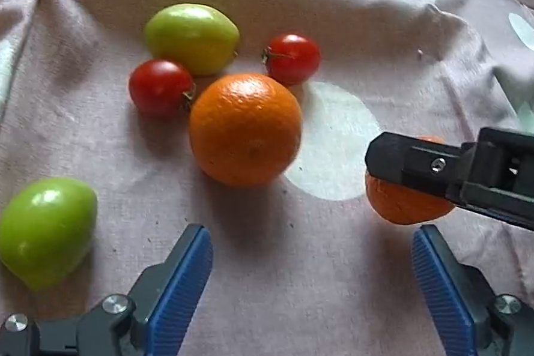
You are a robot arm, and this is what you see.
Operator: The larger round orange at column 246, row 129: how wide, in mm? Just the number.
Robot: 43
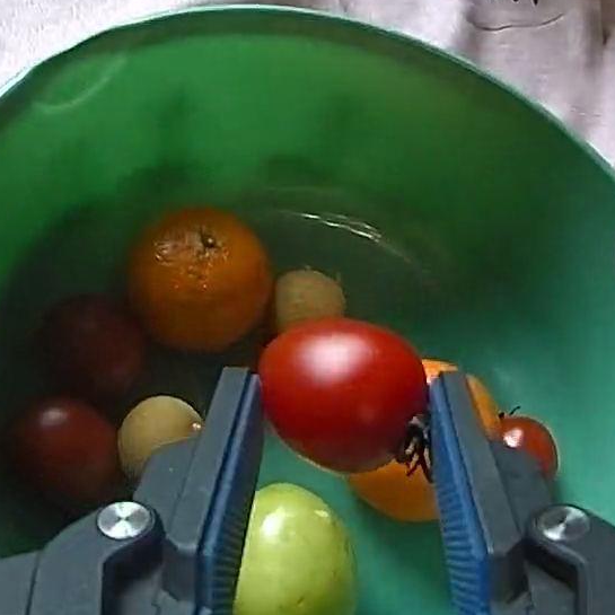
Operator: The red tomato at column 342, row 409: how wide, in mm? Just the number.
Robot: 30
